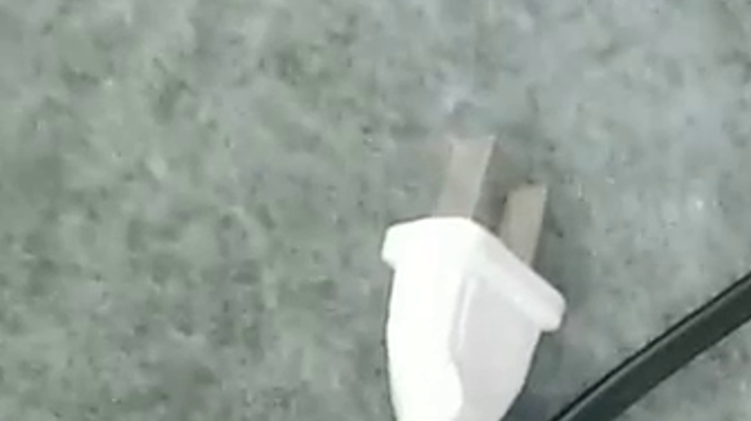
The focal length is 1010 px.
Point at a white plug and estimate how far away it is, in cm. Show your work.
Location: (471, 310)
Edges: (388, 354), (531, 357)
Span in the image = sqrt((531 - 388)**2 + (357 - 354)**2) = 143 px
Real span ~ 1.8 cm
Distance from the camera = focal length * real span / span in the image = 1010 * 1.8 / 143 = 12.7 cm
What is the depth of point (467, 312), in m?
0.117
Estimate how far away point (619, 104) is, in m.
0.136
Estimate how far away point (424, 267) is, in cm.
11.8
